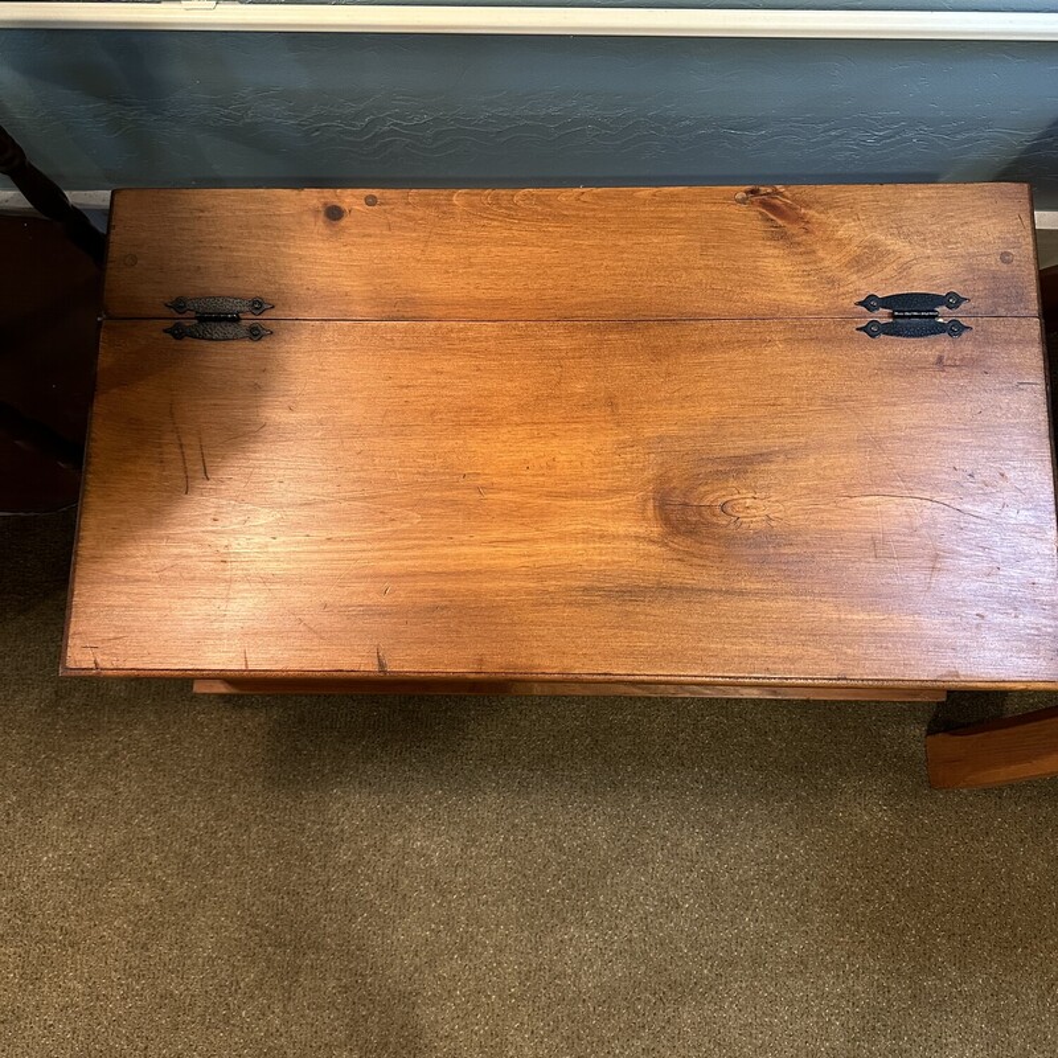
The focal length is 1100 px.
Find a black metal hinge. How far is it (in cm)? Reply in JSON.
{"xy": [913, 315], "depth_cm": 85.8}
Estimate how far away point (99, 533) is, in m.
0.839
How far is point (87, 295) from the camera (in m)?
1.010
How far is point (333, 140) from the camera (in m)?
1.036
